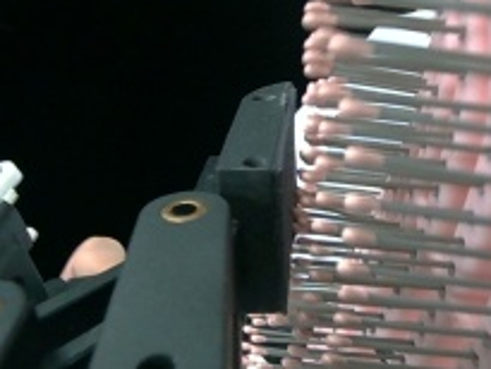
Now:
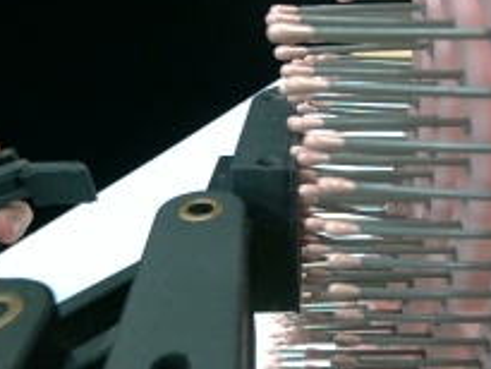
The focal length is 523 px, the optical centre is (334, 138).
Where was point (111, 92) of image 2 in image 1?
[202, 119]
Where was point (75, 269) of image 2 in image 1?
hidden
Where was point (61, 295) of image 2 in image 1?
hidden
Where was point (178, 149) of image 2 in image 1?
hidden
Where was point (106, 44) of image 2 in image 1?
[186, 76]
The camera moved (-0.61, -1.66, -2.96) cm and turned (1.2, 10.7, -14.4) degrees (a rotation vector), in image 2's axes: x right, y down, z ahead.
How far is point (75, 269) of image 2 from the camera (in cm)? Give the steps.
Same point in image 1: hidden, so can't triangulate
Estimated depth ≈ 41.1 cm
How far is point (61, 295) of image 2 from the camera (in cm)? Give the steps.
Same point in image 1: hidden, so can't triangulate
Estimated depth ≈ 38.7 cm
